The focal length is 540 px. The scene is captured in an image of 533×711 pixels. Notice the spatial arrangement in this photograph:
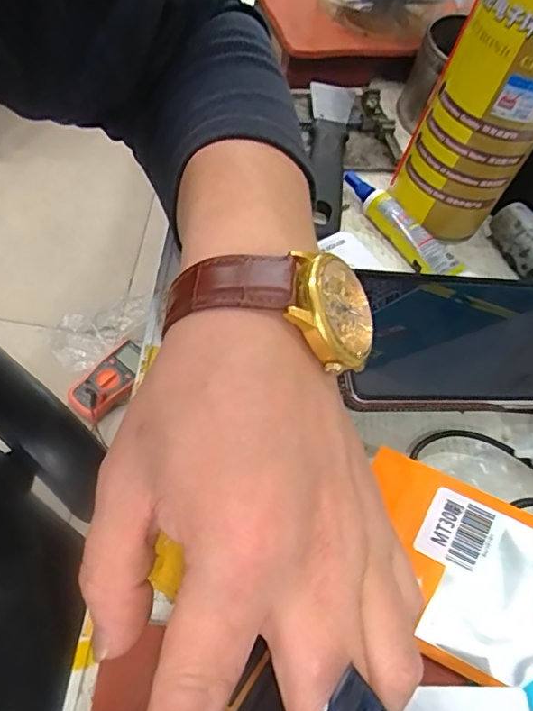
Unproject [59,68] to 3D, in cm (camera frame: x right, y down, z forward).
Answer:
(-9.5, -12.9, 25.0)

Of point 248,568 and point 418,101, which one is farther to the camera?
point 418,101

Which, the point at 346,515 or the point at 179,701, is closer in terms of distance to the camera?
the point at 179,701

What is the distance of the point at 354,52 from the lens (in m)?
0.46

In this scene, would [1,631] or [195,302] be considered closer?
[195,302]

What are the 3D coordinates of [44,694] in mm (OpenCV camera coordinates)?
(-133, 204, 300)

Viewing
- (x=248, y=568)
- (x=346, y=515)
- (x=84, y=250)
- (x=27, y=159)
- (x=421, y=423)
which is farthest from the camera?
(x=27, y=159)

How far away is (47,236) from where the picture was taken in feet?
4.70

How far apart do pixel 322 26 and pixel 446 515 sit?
1.352ft

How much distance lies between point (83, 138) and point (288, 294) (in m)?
1.56

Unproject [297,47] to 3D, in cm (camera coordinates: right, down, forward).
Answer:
(2.1, -23.1, 43.0)

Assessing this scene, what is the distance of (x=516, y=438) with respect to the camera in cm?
29.6

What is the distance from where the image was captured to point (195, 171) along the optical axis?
23.0 centimetres

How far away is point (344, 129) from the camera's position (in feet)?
1.35

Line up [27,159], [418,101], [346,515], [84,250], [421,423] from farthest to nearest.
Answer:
1. [27,159]
2. [84,250]
3. [418,101]
4. [421,423]
5. [346,515]

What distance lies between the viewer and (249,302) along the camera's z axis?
171 mm

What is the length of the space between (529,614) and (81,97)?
0.31 metres

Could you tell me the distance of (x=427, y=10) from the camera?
0.48 metres

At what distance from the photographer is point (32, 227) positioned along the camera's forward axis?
144.7 cm

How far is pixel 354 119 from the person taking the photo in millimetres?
434

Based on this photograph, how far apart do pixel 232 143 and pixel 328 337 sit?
0.11m

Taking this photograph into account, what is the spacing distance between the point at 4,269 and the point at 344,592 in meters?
1.44

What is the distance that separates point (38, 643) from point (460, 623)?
10.09 inches
